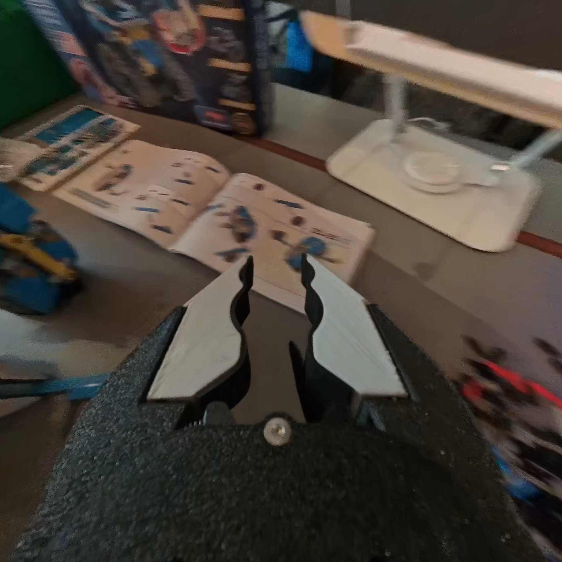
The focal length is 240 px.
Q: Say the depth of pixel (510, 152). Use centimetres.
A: 32.7 cm
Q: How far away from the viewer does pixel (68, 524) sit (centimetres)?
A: 4.0 cm
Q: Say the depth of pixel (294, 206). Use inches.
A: 10.8 in
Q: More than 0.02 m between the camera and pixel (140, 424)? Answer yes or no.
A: Yes
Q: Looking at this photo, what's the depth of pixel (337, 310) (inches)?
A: 3.6 in
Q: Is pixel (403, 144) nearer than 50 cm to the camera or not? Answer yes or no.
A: Yes
